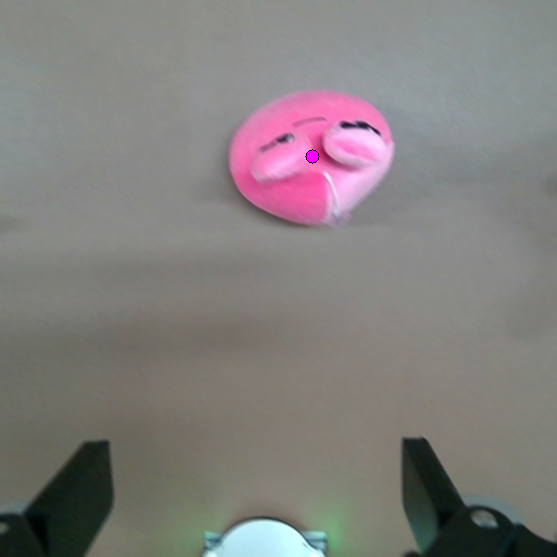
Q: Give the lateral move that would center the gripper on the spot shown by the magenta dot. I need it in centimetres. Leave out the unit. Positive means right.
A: 3.6
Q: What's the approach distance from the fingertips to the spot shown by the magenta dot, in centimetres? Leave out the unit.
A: 33.2
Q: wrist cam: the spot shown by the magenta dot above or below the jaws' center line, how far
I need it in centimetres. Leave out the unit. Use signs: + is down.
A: -13.0
